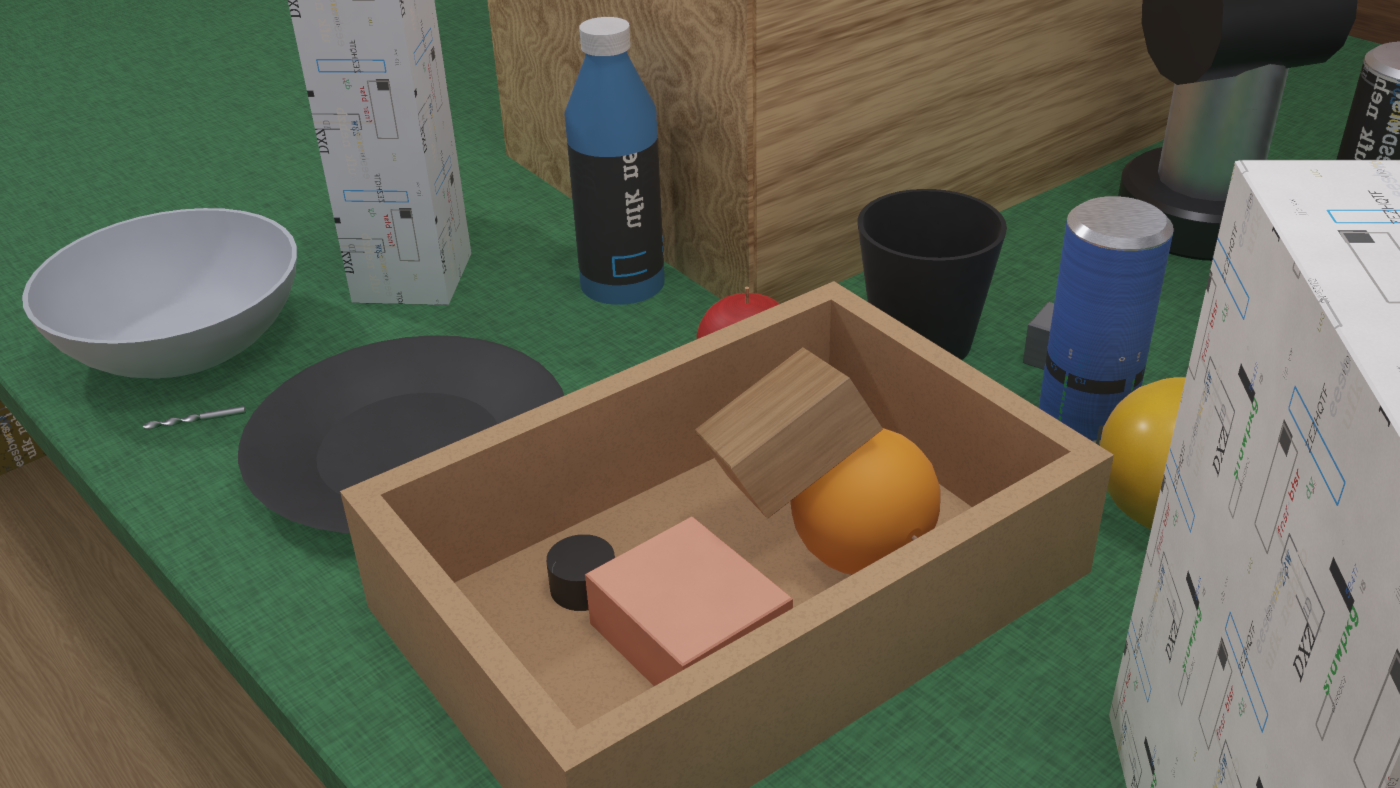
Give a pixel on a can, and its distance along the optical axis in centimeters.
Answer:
(1103, 309), 69.3 centimeters

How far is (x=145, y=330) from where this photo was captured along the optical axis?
2.849 ft

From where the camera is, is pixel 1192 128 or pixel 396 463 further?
pixel 1192 128

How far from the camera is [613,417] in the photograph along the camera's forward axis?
684 mm

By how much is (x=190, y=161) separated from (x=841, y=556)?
2.311 feet

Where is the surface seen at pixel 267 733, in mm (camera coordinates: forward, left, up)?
(1396, 451, -354)

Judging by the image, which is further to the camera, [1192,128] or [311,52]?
[1192,128]

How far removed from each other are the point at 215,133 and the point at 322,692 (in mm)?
658

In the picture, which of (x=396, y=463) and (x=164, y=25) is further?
(x=164, y=25)

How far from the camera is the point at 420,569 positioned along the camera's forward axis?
575 millimetres

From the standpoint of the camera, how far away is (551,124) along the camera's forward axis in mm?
990

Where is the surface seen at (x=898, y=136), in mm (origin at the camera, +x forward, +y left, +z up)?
(869, -129, 167)

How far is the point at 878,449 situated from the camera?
0.632 meters

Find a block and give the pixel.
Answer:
(788, 430)

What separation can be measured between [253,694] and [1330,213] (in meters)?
0.513

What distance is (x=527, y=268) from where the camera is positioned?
927mm

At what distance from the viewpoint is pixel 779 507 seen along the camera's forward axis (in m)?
0.620

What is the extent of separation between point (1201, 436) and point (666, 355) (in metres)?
0.306

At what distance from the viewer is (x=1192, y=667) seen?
18.73 inches
